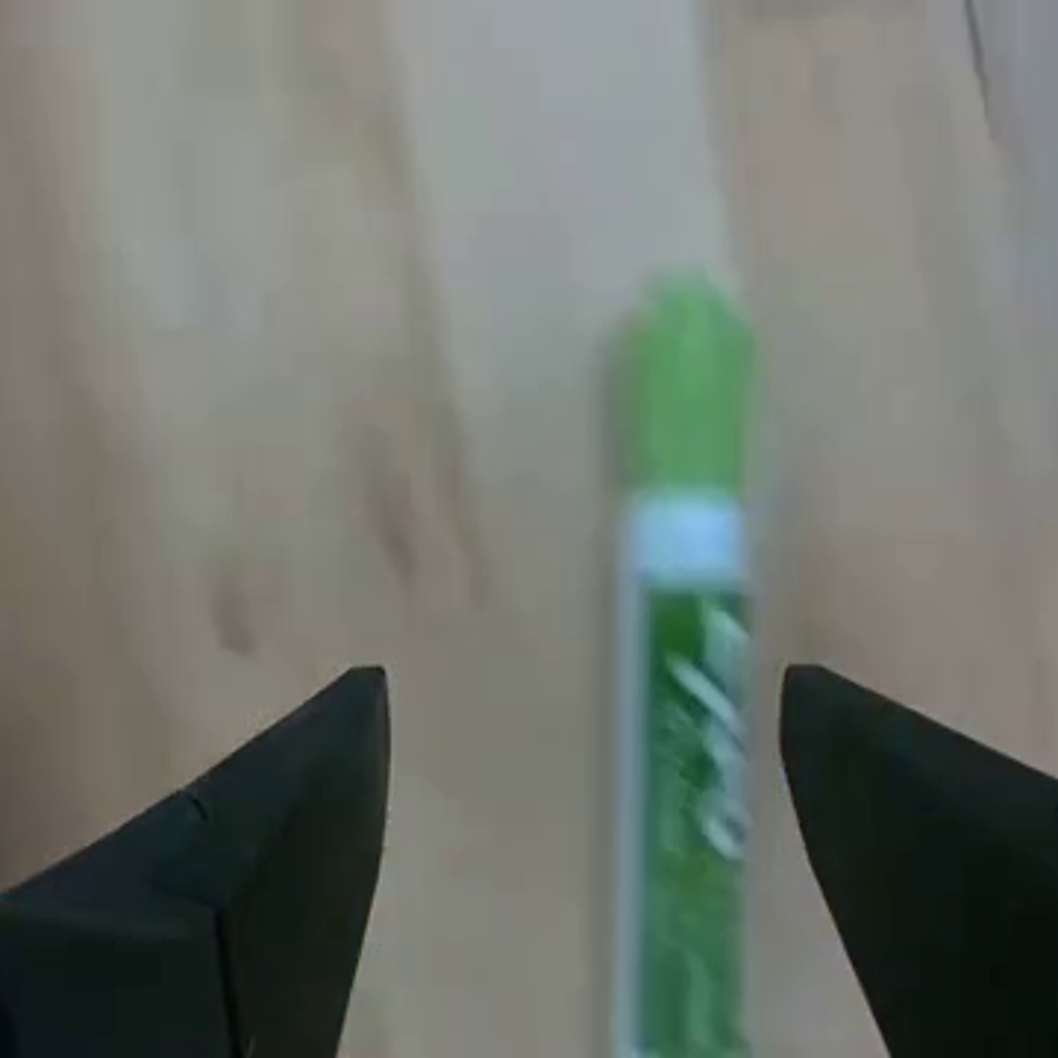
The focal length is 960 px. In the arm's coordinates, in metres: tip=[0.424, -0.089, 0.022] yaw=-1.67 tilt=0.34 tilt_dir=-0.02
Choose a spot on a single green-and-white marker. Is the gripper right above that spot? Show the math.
Single green-and-white marker: pixel (689, 683)
Spot straight below the gripper: (570, 654)
Error right in the picture ≈ 0.014 m
Error up in the picture ≈ -0.002 m
Picture right, in the arm's axes = (cos(yaw), sin(yaw)) = (cos(-1.67), sin(-1.67)) = (-0.099, -0.995)
Picture up, in the arm's axes = (-sin(yaw), cos(yaw)) = (0.995, -0.099)
Move = error right × picture right + error up × picture up = 0.014 × (-0.099, -0.995) + (-0.002) × (0.995, -0.099) = (-0.003, -0.014) m
New position = tip + move = (0.424, -0.089) + (-0.003, -0.014) = (0.421, -0.103) m
Distance to move = √((-0.003)² + (-0.014)²) = 0.014 m
Lined up (within 0.02 m)? 0.014 < 0.02, so yes
